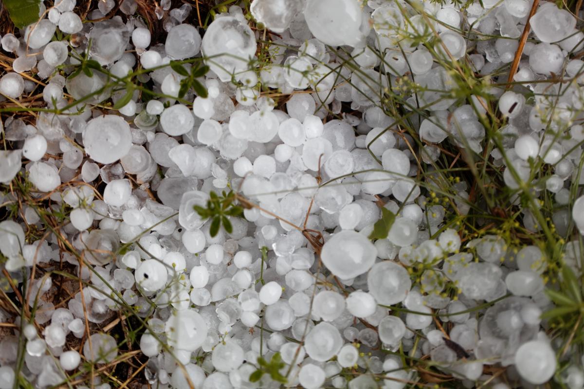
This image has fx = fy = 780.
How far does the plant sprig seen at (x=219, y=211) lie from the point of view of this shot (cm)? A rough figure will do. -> 31 cm
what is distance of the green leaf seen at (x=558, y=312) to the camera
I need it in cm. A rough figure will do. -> 29 cm
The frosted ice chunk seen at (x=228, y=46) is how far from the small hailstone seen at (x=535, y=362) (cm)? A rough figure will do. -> 18 cm
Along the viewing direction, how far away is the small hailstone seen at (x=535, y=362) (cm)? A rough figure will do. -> 30 cm
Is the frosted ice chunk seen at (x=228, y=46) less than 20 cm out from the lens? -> no
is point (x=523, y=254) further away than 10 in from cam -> yes
